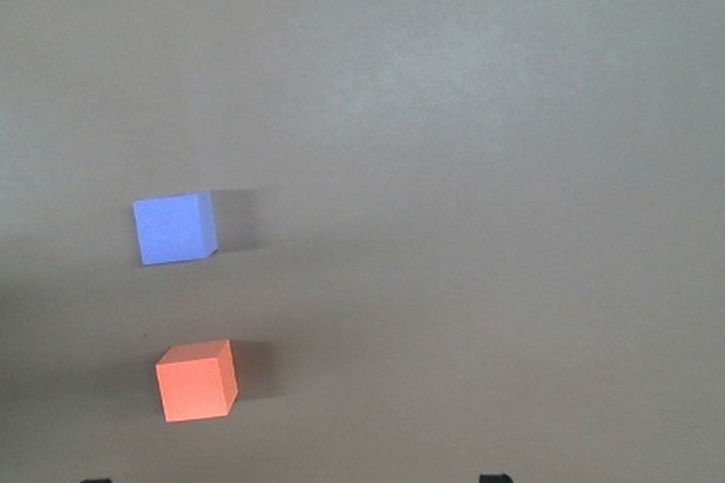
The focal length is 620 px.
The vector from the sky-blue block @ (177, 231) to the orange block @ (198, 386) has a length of 15.3cm.
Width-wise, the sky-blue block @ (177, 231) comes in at 7.2cm.
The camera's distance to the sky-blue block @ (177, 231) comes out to 56.6cm.
